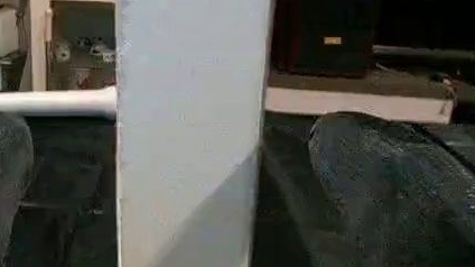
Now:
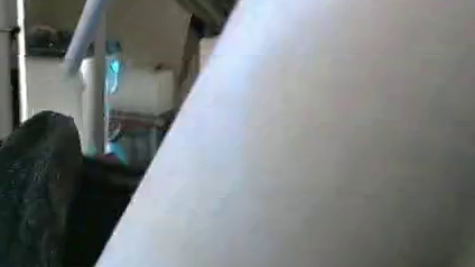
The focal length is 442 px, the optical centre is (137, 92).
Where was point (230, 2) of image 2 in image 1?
out of view
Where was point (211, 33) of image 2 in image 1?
out of view
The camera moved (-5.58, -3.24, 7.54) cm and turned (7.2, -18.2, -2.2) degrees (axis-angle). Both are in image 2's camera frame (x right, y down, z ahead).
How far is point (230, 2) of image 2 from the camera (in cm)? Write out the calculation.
Match in image 1: out of view, so can't triangulate
Depth ~ 145.4 cm
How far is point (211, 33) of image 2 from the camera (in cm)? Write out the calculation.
Match in image 1: out of view, so can't triangulate
Depth ~ 150.3 cm
